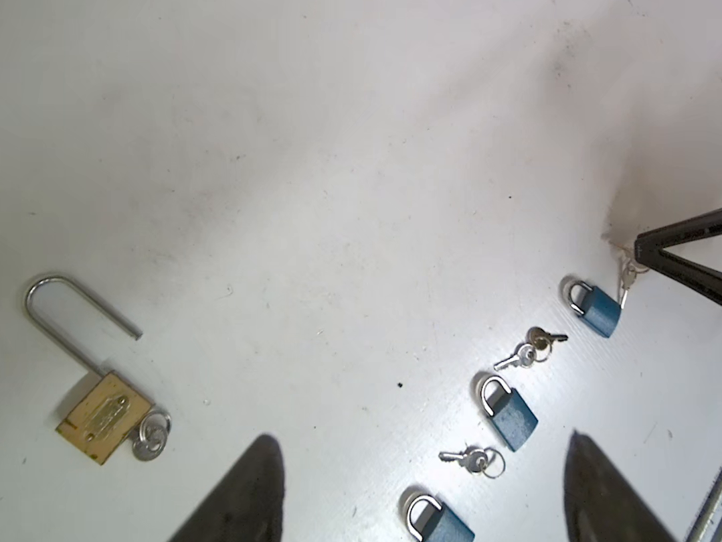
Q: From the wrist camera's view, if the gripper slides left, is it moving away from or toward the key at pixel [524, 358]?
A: Away from.
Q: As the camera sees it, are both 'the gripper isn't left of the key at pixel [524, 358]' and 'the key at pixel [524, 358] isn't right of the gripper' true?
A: No.
